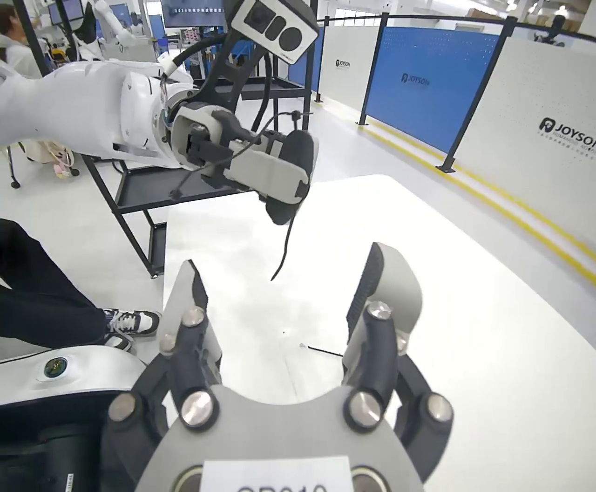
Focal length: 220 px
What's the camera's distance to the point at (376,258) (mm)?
97 mm.

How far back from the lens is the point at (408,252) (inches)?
16.5 in.

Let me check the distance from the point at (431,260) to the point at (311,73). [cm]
62.3 cm.

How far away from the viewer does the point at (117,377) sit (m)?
0.430 m.

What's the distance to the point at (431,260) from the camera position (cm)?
40.9 cm.

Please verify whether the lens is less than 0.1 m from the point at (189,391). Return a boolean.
True

